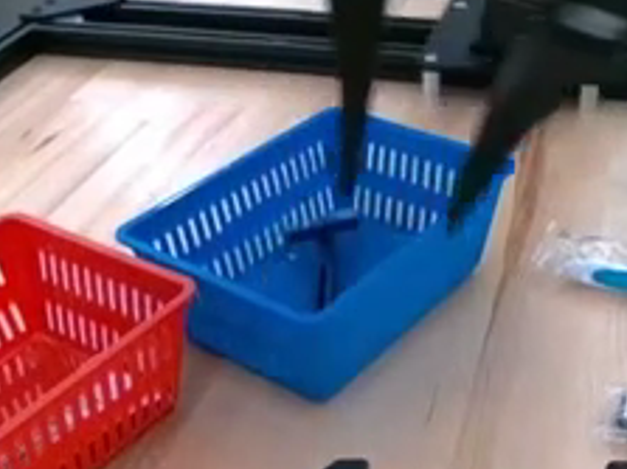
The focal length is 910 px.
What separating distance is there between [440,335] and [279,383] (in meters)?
0.08

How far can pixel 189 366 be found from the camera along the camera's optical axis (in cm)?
39.9

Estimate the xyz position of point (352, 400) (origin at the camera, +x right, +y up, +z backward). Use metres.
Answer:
(0.017, -0.069, -0.372)

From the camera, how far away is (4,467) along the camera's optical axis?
305 mm

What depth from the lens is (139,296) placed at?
37.3cm

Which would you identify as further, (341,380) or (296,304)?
(296,304)

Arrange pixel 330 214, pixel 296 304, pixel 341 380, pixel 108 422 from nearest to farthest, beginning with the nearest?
pixel 108 422
pixel 341 380
pixel 296 304
pixel 330 214

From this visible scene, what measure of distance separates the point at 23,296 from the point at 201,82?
0.934ft

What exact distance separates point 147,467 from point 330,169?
19.6cm

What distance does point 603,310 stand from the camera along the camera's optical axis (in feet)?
1.35

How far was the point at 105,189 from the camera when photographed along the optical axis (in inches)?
21.36

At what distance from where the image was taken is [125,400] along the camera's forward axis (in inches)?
13.58

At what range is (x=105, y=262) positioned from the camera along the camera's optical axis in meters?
0.38

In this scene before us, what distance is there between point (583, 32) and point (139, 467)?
0.734 feet

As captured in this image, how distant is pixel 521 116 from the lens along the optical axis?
0.30m

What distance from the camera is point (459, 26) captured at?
65.5 centimetres

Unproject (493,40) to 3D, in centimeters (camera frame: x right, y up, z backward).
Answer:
(12.2, 12.9, -62.3)

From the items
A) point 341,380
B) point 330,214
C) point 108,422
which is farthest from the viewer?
point 330,214

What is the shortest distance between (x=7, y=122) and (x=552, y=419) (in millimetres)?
424

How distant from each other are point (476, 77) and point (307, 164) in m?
0.20

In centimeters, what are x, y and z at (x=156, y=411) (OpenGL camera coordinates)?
(-6.2, -7.1, -36.5)

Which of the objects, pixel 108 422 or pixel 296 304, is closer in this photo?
pixel 108 422
